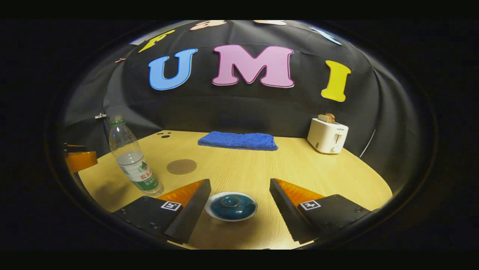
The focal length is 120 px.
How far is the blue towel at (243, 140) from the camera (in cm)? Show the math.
True span ≈ 35.7 cm
Edge pixels: (200, 139), (274, 142)
Span in pixels = √((274 − 200)² + (142 − 139)²) = 74 px
Distance = focal length × true span / span in pixels = 120 × 35.7 / 74 = 57.9 cm
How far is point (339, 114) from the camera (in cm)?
53.2
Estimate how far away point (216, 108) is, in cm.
61.9
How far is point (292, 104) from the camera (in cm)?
56.7
